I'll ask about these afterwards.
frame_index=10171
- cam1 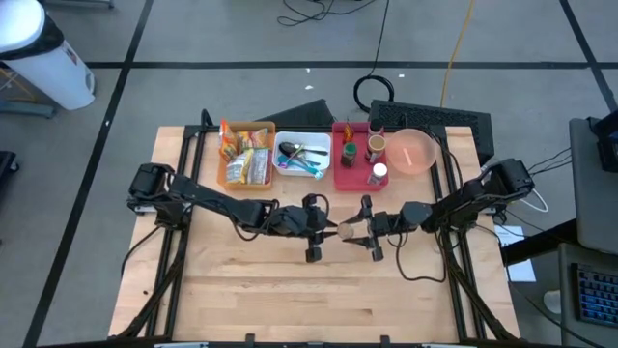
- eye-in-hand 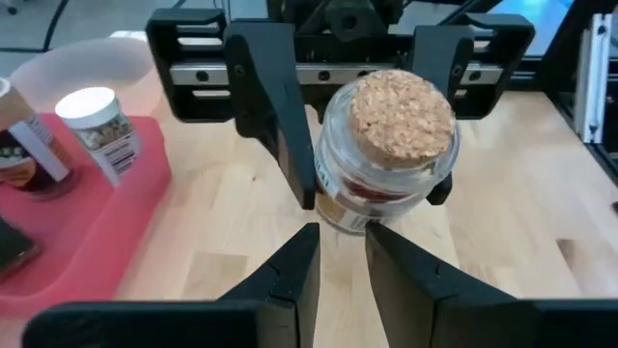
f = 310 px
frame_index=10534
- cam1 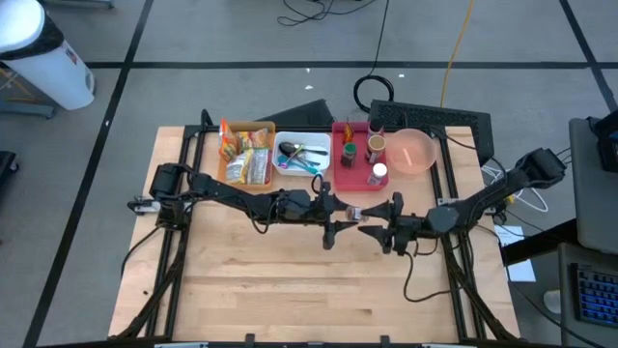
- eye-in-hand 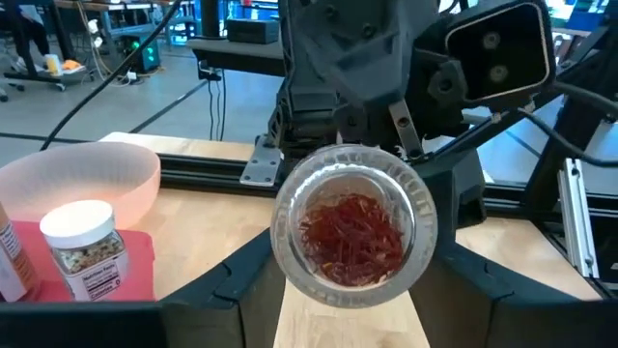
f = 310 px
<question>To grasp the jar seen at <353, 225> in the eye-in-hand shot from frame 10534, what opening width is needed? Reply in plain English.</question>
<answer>In reality, the jar seen at <353, 225> in the eye-in-hand shot from frame 10534 is 3.8 cm wide.</answer>
